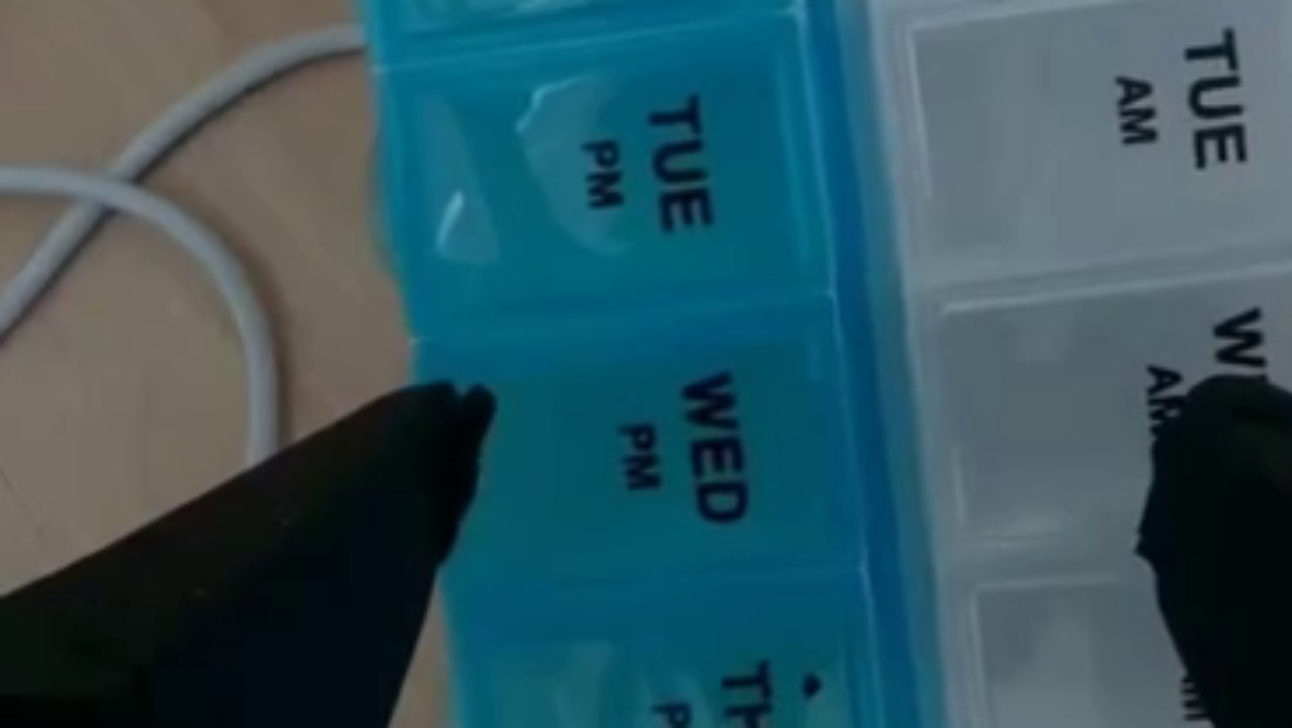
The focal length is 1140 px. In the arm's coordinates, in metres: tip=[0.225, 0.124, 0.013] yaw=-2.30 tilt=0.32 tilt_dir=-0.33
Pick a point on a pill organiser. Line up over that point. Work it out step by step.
Pill organiser: pixel (842, 127)
Where the gripper would land: (783, 429)
Error right in the image: about 0.005 m
Error up in the image: about 0.029 m
Image right, in the arm's axes = (cos(yaw), sin(yaw)) = (cos(-2.30), sin(-2.30)) = (-0.666, -0.746)
Image up, in the arm's axes = (-sin(yaw), cos(yaw)) = (0.746, -0.666)
Move = error right * image right + error up * image up = 0.005 * (-0.666, -0.746) + 0.029 * (0.746, -0.666) = (0.018, -0.023) m
Target = tip + move = (0.225, 0.124) + (0.018, -0.023) = (0.243, 0.101) m
Length of the move = sqrt(0.018^2 + (-0.023)^2) = 0.029 m
Lined up already (within 0.02 m)? 0.029 >= 0.02, so no
